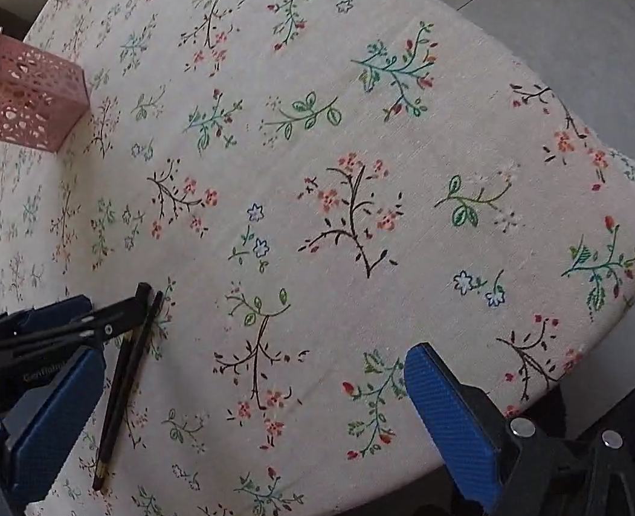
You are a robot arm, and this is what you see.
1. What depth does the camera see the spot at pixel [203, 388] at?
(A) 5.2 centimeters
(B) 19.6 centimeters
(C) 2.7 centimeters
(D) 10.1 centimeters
B
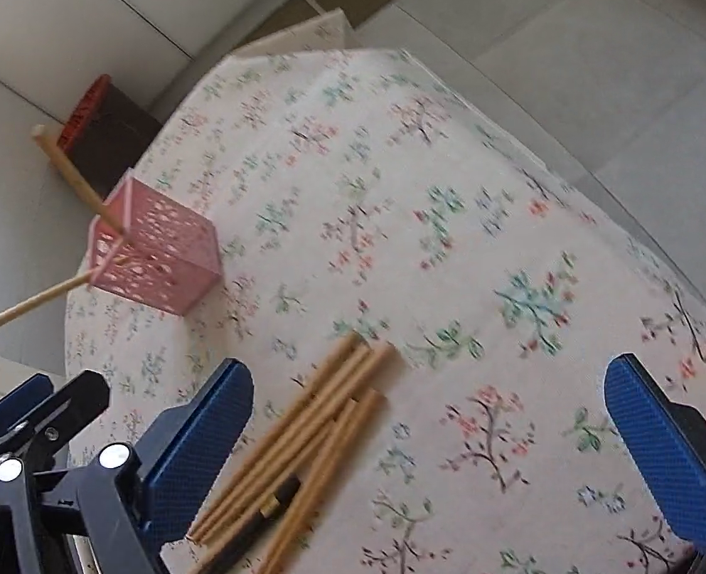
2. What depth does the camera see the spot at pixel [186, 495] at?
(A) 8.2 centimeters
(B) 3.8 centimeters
A
